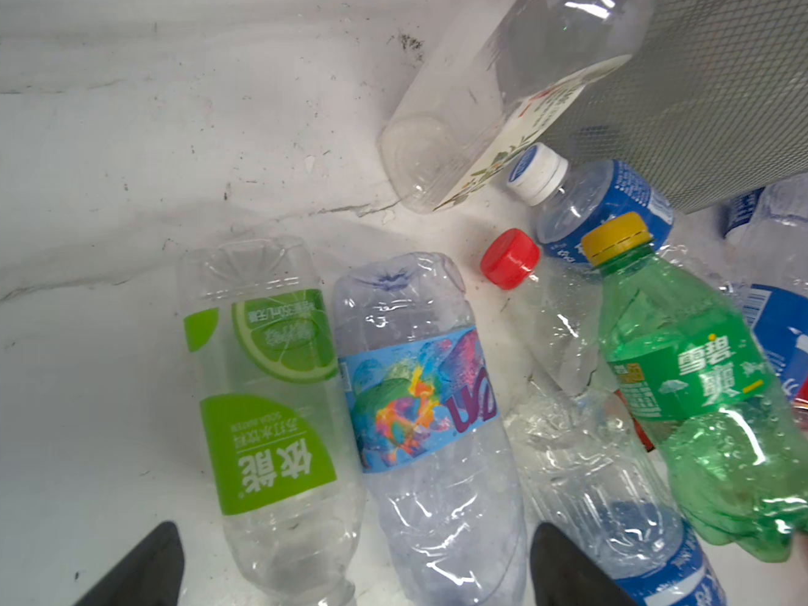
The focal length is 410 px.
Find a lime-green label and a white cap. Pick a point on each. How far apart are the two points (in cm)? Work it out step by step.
Lime-green label: at (268, 452), depth ≈ 15.4 cm
White cap: at (540, 169), depth ≈ 24.5 cm
Gap across the image ≈ 19.2 cm
Depth gap = 24.5 − 15.4 = 9.1 cm
Total distance = √(gap across the image² + depth gap²) = √(19.2² + 9.1²) = 21.2 cm
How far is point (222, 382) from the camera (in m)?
0.155
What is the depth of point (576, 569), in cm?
7.9
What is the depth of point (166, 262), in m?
0.206
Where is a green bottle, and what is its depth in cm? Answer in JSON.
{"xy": [751, 478], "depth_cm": 18.5}
